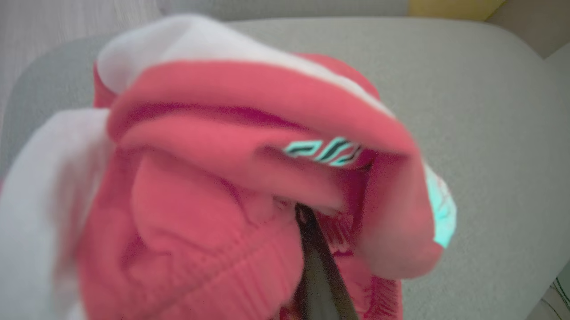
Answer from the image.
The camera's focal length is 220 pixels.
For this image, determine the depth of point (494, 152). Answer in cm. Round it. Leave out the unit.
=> 35
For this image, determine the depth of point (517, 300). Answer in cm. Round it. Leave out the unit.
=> 26
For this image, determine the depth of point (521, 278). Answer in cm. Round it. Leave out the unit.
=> 27
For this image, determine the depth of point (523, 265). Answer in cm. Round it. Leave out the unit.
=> 28
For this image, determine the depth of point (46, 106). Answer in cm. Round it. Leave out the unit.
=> 23
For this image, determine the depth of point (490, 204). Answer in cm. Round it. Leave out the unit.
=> 30
